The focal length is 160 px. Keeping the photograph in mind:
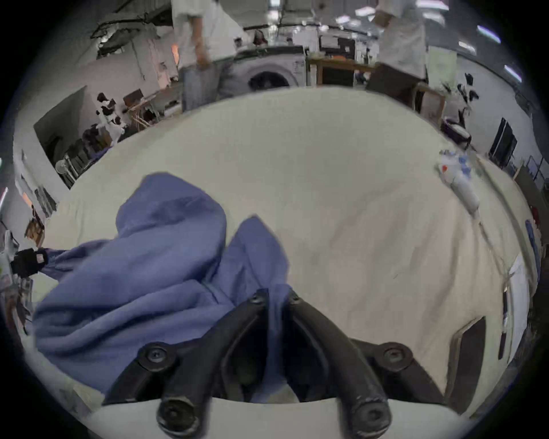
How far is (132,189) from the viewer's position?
0.267 m

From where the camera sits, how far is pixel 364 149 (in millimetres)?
252

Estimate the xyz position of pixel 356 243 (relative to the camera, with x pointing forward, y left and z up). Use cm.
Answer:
(16.1, -9.0, -2.6)

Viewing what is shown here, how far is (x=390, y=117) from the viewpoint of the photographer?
36.3cm

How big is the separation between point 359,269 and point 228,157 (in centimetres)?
26.4

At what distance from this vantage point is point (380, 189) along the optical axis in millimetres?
195

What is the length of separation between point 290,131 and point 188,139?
0.876ft

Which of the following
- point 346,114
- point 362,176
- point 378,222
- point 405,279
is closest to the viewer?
point 405,279

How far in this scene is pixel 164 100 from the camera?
96.7 centimetres

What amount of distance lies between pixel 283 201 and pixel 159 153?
0.389m

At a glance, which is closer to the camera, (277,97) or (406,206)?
(406,206)

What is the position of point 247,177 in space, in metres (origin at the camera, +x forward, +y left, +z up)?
(0.233, 0.040, 0.063)

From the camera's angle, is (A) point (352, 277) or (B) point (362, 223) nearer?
(A) point (352, 277)

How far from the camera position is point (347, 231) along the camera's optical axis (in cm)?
16.9

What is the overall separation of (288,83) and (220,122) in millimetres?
927

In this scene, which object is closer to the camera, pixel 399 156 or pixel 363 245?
pixel 363 245

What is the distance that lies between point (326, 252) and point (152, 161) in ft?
1.454

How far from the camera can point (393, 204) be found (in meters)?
0.181

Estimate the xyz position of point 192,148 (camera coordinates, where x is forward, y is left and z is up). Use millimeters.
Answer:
(320, 189, 163)

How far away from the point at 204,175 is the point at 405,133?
0.497 metres

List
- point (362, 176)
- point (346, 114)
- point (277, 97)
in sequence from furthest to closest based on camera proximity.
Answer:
point (277, 97), point (346, 114), point (362, 176)

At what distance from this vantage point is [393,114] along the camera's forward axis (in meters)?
0.384

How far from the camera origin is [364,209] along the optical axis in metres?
0.181
